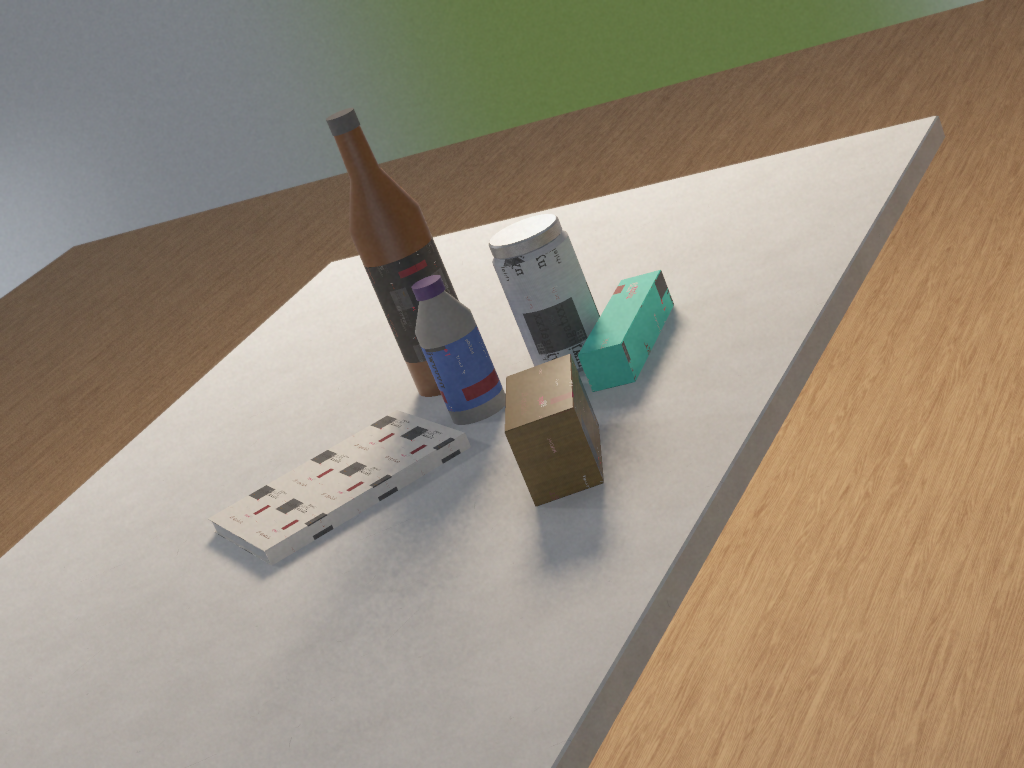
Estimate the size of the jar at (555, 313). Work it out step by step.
True size ~ 15.8 cm
Endpoints: (519, 221), (579, 371)
Apparent size = sqrt((579 - 519)**2 + (371 - 221)**2) = 162 px
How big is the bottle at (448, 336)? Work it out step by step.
True size ~ 14.8 cm
Endpoints: (424, 278), (484, 418)
Apparent size = sqrt((484 - 424)**2 + (418 - 278)**2) = 152 px
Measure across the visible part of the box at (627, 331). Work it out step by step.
True size ~ 5.9 cm
Endpoints: (599, 317), (653, 344)
Apparent size = sqrt((653 - 599)**2 + (344 - 317)**2) = 60 px
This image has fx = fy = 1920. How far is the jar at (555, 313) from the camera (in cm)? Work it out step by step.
Distance from the camera = focal length * true size / apparent size = 1920 * 15.8 / 162 = 187.3 cm
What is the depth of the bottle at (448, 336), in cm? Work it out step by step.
Distance from the camera = focal length * true size / apparent size = 1920 * 14.8 / 152 = 186.9 cm
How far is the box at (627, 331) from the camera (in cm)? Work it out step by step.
Distance from the camera = focal length * true size / apparent size = 1920 * 5.9 / 60 = 188.8 cm
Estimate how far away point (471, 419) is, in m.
1.865
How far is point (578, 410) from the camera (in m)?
1.621
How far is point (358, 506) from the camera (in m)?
1.763
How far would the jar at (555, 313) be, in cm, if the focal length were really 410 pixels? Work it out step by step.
Distance from the camera = focal length * true size / apparent size = 410 * 15.8 / 162 = 40.0 cm
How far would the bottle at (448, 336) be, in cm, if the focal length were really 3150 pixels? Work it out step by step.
Distance from the camera = focal length * true size / apparent size = 3150 * 14.8 / 152 = 306.7 cm
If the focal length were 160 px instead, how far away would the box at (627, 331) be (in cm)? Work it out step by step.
Distance from the camera = focal length * true size / apparent size = 160 * 5.9 / 60 = 15.7 cm
